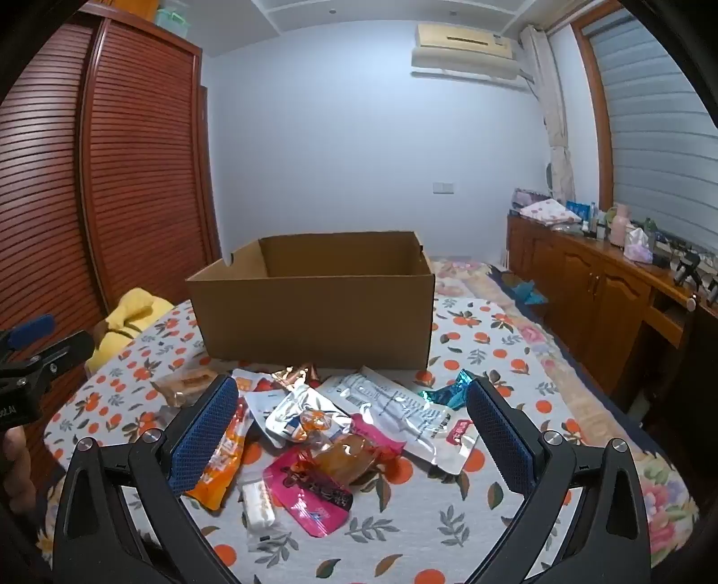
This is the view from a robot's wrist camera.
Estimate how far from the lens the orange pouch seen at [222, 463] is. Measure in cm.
Roughly 19.2 cm

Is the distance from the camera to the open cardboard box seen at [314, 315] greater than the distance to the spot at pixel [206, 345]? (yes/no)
No

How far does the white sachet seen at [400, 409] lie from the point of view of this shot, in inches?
Roughly 9.6 in

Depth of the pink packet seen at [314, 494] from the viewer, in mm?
Roughly 178 mm

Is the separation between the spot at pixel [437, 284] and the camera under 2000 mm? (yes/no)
Yes

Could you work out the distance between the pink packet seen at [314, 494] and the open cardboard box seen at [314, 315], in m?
Roughly 0.187 m

